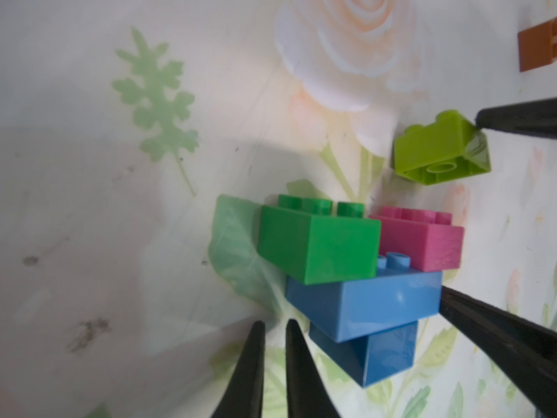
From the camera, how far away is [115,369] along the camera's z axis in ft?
0.25

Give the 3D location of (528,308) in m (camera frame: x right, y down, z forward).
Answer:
(0.297, 0.110, 0.283)

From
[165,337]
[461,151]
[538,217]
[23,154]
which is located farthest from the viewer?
[538,217]

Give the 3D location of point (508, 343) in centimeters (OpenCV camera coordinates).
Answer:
(9.9, 5.4, 10.2)

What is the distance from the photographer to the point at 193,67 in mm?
78

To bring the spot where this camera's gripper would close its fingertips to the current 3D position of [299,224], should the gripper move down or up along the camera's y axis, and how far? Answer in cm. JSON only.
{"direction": "up", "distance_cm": 4.3}

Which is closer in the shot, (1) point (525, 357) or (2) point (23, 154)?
(2) point (23, 154)

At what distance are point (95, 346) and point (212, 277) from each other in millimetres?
38

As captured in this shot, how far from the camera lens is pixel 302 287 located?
96 millimetres

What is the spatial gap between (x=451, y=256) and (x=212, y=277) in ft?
0.36

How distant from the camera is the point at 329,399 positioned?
2.47 inches

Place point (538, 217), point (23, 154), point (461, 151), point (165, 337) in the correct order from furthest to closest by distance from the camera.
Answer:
point (538, 217) → point (461, 151) → point (165, 337) → point (23, 154)

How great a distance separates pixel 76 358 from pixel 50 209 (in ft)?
0.14

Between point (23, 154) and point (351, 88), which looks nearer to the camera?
point (23, 154)

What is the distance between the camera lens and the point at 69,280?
68mm

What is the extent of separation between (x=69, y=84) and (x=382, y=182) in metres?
0.14

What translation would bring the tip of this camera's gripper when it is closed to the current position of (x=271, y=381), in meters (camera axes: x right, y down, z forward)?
(-0.003, 0.024, 0.010)

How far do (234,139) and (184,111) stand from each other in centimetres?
1.9

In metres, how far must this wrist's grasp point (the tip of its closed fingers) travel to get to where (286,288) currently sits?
0.02

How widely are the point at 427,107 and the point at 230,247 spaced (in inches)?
5.76

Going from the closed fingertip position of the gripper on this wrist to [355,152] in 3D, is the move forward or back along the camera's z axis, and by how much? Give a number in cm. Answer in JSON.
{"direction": "forward", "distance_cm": 2.3}

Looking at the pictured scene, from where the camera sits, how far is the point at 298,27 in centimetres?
9.7

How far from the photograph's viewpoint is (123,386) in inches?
3.04

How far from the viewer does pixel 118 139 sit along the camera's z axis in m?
0.07

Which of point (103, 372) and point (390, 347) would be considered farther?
point (390, 347)

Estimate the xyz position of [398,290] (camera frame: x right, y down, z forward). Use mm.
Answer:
(47, 30, 93)

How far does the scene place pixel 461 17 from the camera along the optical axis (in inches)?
6.24
